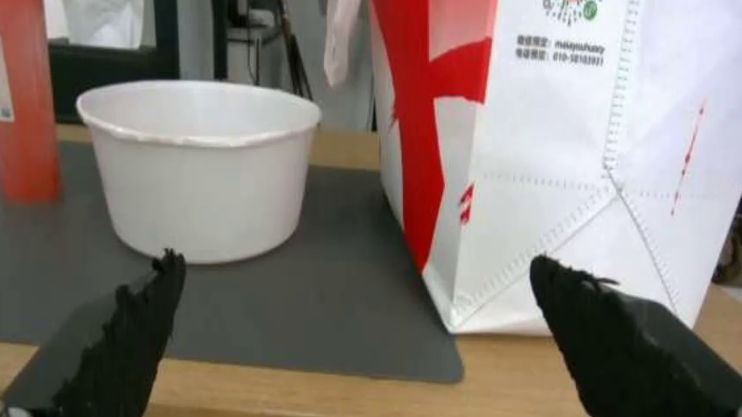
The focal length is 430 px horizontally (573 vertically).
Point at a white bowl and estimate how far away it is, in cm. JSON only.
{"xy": [203, 158], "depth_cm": 32.8}
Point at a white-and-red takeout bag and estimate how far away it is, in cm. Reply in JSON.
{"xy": [561, 91], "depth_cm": 27.8}
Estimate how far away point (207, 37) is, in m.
1.366
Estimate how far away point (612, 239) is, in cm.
30.5
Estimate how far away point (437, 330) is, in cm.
34.2
